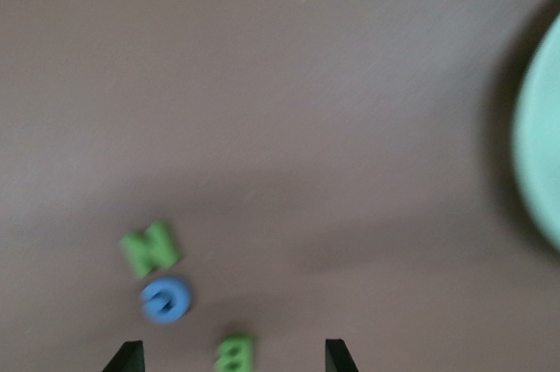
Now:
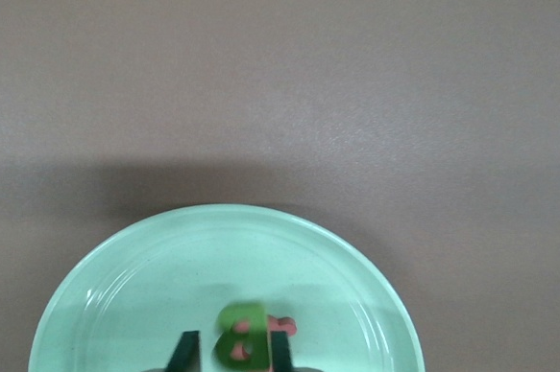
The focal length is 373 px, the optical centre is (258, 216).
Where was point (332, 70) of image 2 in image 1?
out of view
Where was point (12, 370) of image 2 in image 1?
[461, 172]
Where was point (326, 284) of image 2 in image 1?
out of view
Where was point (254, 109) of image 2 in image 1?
out of view
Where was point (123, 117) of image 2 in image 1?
out of view
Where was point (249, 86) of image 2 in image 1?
out of view
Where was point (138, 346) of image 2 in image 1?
out of view
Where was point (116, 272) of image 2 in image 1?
out of view
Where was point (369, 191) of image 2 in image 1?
out of view
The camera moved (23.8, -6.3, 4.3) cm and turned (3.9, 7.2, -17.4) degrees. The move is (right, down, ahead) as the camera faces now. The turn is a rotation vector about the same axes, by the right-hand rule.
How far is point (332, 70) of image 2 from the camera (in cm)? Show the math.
Match in image 1: out of view, so can't triangulate
Depth ≈ 18.6 cm
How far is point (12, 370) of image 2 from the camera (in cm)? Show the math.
Match in image 1: (461, 172)
Lens distortion: small
Without the rotation = (461, 172) rotated by (-3.9, -7.2, 17.4) degrees = (404, 251)
Parallax in x = 404 − 12 = 392 px
Pixels from centre = 404 − 258 = 146 px
Depth = (focal length × move right − pixels from centre × move ahead) / parallax = (373 × 23.8 − 146 × 4.3) / 392 = (8877.4 − 627.8) / 392 = 8249.6 / 392 = 21.0 cm
